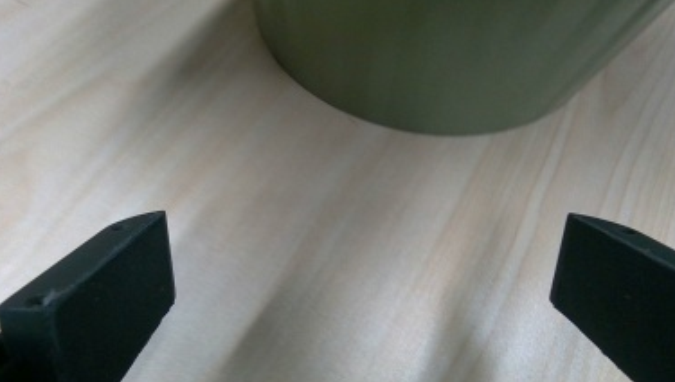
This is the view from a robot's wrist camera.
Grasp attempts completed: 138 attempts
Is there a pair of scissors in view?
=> No, there isn't.
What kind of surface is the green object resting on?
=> It is resting on a pale surface with a wood-grain pattern.
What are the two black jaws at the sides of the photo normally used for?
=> Gripping and holding objects
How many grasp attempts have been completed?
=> 138 grasp attempts have been completed.
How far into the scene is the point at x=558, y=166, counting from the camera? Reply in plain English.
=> 152 mm.
